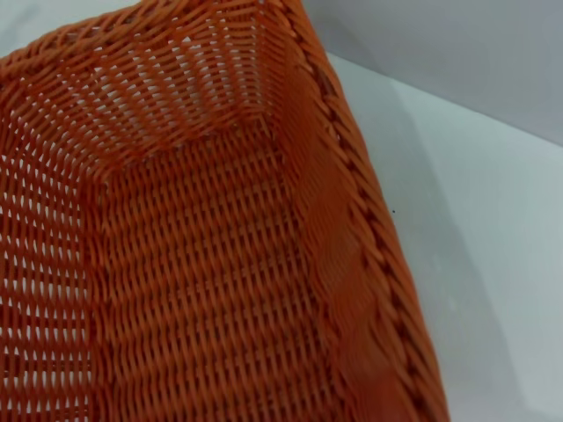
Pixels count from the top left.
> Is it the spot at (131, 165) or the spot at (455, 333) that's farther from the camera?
The spot at (131, 165).
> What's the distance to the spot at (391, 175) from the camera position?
33.3 cm.
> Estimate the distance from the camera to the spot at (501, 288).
28.8 cm.
